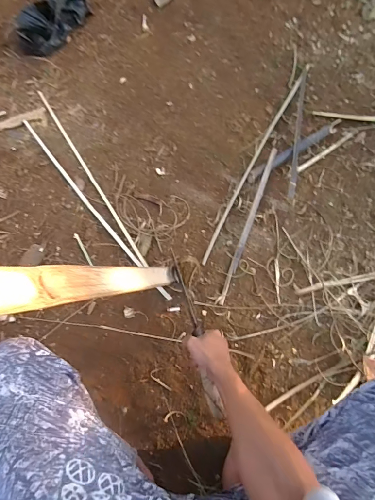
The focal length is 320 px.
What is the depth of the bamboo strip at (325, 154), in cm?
93.1
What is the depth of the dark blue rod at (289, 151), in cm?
91.9
